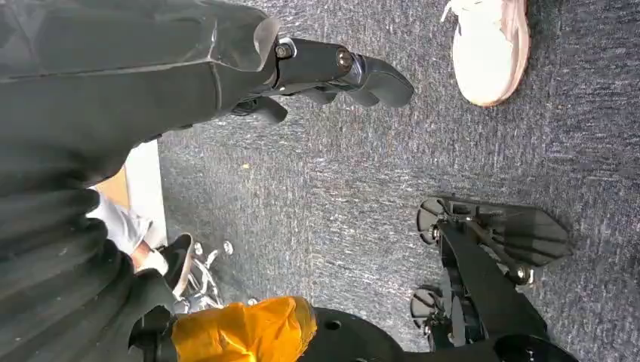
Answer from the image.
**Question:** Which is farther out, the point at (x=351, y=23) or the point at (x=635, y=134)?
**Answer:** the point at (x=351, y=23)

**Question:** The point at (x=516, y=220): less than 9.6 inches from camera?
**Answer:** no

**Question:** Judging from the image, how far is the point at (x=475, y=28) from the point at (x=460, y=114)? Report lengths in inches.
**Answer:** 4.3 inches

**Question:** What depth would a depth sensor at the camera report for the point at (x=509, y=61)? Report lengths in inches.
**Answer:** 14.6 inches

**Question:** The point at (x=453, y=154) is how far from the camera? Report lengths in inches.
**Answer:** 18.0 inches

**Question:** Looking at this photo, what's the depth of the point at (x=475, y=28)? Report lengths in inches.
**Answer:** 14.8 inches

